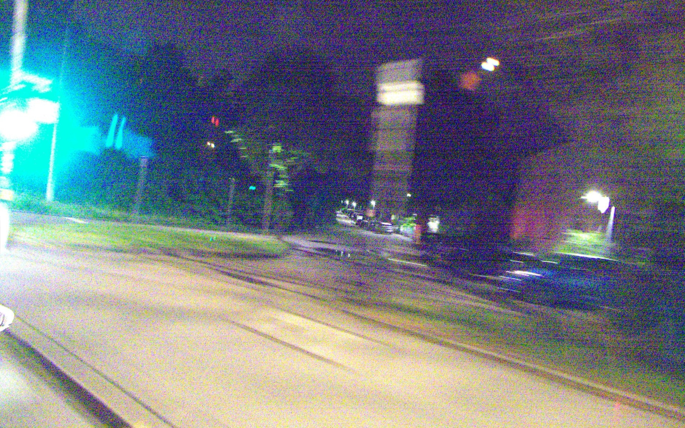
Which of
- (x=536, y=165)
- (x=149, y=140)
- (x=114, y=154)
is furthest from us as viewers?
(x=149, y=140)

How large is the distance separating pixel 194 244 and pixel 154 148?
20832 mm

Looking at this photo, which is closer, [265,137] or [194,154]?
[265,137]

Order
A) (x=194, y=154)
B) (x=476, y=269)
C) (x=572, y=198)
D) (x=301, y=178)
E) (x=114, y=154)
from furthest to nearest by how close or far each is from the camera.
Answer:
(x=301, y=178), (x=194, y=154), (x=114, y=154), (x=572, y=198), (x=476, y=269)

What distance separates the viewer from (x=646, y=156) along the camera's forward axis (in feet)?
16.7

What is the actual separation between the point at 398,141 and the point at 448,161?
25.7 m

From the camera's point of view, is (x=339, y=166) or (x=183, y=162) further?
(x=183, y=162)

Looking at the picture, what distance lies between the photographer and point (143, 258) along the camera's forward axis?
8214 millimetres

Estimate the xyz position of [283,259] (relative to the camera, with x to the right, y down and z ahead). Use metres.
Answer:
(-2.16, 1.24, 12.50)

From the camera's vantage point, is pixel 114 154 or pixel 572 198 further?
pixel 114 154

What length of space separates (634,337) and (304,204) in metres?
46.1

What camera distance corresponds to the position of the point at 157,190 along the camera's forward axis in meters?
26.4

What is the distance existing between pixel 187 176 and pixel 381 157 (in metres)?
15.2

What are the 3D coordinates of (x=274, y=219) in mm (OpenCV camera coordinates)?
(-6522, -390, 32912)

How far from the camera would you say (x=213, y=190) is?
2760 cm

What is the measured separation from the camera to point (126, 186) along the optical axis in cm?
2485

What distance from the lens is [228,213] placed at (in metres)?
29.0

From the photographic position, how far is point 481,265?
13466 mm

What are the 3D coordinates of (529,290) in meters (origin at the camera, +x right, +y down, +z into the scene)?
(5.21, 1.80, 9.87)

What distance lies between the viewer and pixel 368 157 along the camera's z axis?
1693 cm

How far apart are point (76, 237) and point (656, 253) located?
11.7m

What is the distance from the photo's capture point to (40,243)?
26.2 feet

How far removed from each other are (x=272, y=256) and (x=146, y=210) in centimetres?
1763
